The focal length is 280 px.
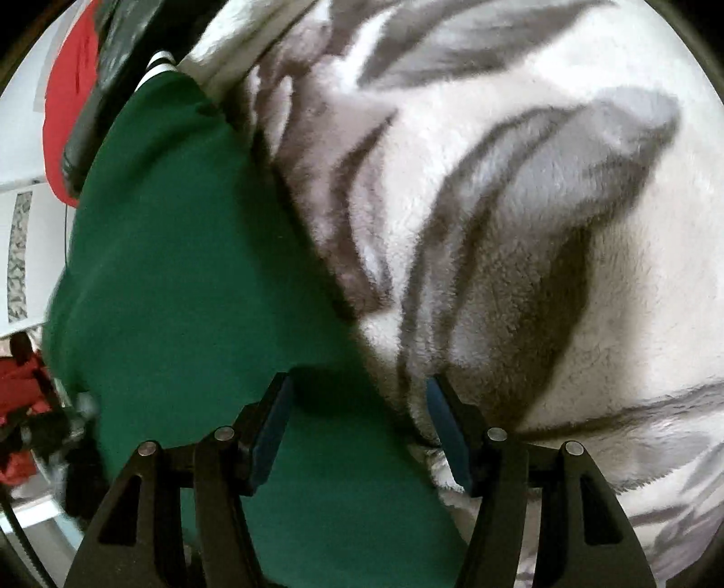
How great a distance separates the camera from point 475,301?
0.13m

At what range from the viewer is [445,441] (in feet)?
0.31

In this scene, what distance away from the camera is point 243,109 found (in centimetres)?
21.5

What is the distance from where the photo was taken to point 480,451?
71mm

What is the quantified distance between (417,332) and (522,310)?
0.06 m

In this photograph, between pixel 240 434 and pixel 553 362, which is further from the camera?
pixel 553 362

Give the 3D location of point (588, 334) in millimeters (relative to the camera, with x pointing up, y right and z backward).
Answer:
(-15, 108, -97)

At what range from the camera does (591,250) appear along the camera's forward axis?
0.09 metres

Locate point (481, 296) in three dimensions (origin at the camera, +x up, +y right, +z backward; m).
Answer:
(0.004, 0.062, -0.129)

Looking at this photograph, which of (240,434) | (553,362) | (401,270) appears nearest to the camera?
(240,434)

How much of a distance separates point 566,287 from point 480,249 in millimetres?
48

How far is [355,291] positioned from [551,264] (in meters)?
0.11

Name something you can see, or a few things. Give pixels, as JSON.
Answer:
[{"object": "black garment", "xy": [104, 68]}, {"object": "red cloth", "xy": [68, 113]}]

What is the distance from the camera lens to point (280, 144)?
0.640ft

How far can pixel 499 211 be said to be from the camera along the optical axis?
0.12 meters

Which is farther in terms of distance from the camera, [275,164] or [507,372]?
[275,164]

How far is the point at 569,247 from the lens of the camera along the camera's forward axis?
10.1 centimetres
